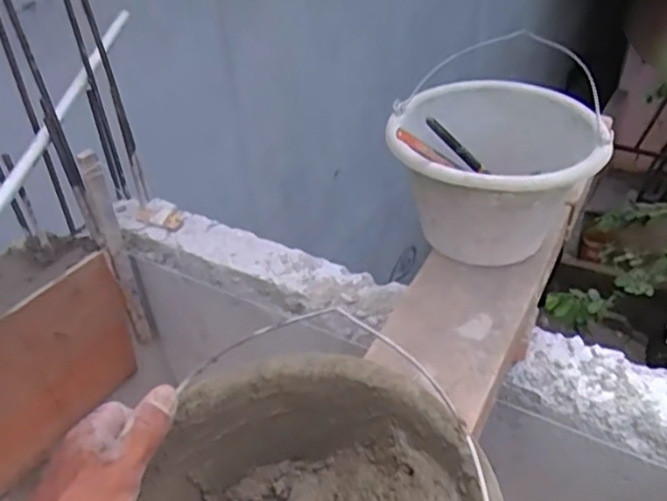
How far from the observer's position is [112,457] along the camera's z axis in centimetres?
40.3

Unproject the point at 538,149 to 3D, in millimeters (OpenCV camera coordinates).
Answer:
(267, -131, 827)

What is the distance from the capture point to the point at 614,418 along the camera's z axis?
76.8 cm

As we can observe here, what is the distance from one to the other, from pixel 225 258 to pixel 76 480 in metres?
0.624

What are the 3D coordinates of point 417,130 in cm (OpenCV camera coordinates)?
(10.5, -14.9, 79.3)

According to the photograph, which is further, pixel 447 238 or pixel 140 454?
pixel 447 238

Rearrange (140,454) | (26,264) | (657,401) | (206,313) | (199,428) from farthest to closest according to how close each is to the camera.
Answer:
(206,313) > (26,264) > (657,401) > (199,428) > (140,454)

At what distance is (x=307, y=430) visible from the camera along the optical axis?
517 millimetres

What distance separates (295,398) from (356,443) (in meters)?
0.065

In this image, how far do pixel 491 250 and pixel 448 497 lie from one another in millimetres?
384

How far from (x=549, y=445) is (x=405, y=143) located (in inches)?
17.94

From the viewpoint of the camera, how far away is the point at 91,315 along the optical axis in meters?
1.041

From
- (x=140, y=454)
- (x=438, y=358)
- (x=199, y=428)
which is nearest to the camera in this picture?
(x=140, y=454)

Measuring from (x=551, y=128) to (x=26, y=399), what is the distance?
87.6 centimetres

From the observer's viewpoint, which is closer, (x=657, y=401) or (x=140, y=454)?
(x=140, y=454)

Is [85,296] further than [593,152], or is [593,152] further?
[85,296]

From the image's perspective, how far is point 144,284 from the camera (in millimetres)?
1086

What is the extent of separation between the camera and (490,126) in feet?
2.688

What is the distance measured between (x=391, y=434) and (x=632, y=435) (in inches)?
16.63

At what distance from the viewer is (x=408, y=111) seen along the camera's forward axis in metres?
0.781

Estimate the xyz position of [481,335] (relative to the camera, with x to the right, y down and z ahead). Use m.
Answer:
(0.166, 0.095, 0.713)

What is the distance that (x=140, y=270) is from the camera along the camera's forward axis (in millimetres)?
1059

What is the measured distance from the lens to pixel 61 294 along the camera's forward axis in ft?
3.188
